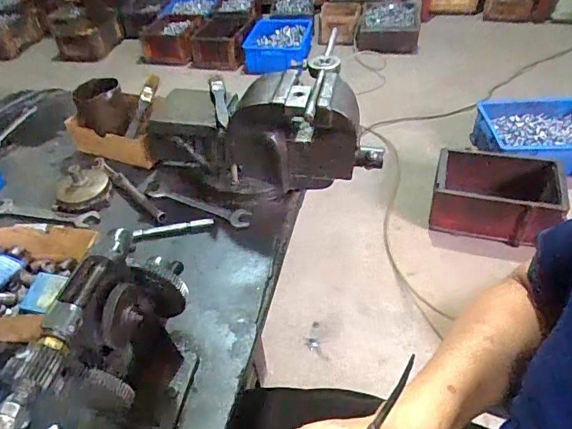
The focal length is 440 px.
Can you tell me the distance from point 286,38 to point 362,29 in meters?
0.506

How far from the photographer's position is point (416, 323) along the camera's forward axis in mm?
1182

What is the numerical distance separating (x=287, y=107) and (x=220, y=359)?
312 mm

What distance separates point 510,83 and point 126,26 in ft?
6.475

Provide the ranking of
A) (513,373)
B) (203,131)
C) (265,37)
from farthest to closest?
(265,37), (203,131), (513,373)

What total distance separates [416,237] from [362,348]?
0.458 m

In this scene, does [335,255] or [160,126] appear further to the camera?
[335,255]

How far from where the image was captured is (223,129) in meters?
0.597

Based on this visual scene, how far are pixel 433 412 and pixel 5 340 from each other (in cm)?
44.9

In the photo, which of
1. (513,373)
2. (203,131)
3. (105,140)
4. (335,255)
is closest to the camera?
(513,373)

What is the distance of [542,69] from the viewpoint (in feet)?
7.784

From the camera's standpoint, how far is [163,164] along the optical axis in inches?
27.96

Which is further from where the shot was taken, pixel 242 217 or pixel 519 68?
pixel 519 68

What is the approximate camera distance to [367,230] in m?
1.388

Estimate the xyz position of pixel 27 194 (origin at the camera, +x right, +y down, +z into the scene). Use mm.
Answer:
(-384, -30, 657)

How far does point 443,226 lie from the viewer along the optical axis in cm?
141.6

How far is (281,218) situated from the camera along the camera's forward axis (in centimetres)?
63.7

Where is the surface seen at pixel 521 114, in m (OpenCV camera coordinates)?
(0.911, -0.386, 1.727)

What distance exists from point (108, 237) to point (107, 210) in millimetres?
315

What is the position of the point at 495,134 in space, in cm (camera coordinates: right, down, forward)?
(77.9, -29.9, 166.2)

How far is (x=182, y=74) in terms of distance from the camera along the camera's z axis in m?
2.272

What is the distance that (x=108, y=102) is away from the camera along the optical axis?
0.675 meters

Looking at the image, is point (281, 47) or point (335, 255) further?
point (281, 47)
